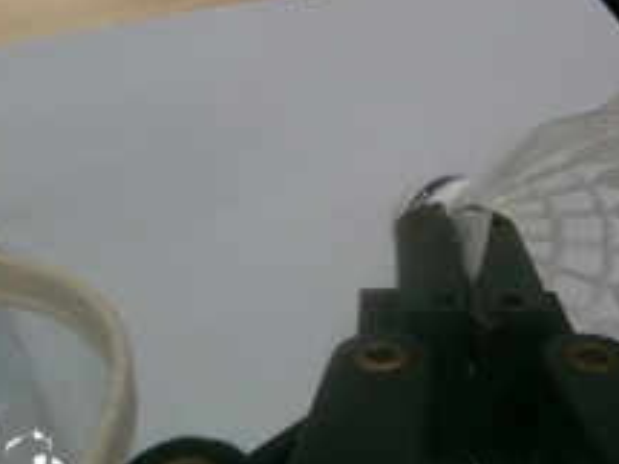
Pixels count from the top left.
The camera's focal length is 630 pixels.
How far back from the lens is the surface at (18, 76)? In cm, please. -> 31.7
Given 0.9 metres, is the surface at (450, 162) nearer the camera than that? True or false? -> True.
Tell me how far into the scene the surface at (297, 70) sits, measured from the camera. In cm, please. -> 37.1
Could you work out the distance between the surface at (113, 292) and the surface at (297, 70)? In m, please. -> 0.168
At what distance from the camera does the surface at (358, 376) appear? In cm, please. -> 7.0
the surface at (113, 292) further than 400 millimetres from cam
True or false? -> False.
